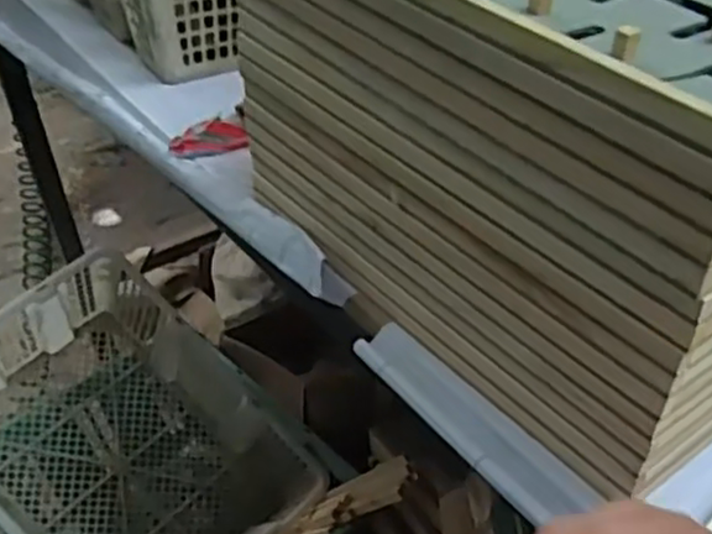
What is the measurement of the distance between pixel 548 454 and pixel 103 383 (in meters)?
0.960

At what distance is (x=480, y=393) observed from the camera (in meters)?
0.512

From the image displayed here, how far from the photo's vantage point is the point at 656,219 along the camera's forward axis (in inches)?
13.67

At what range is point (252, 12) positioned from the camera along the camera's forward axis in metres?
0.583

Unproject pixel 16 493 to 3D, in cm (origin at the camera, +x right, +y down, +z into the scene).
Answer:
(-48.9, 33.3, 116.5)

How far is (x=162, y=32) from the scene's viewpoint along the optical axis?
2.744 ft

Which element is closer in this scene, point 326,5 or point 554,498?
point 554,498

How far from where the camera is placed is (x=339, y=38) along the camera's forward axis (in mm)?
509

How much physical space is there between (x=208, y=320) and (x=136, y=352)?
0.231 meters

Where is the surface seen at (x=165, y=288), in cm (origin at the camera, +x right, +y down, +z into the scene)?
(-37.6, 5.0, 162.6)

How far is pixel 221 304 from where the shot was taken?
1.475m

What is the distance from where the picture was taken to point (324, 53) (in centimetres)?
53.0

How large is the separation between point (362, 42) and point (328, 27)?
0.117ft

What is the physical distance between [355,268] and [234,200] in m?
0.148

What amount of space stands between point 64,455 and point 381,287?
0.834 m

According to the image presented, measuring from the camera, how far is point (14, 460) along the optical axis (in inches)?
46.60

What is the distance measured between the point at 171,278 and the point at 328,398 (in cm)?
60.5

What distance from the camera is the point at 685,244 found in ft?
1.105

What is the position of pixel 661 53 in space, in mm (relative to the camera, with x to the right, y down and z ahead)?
(149, -102, 388)
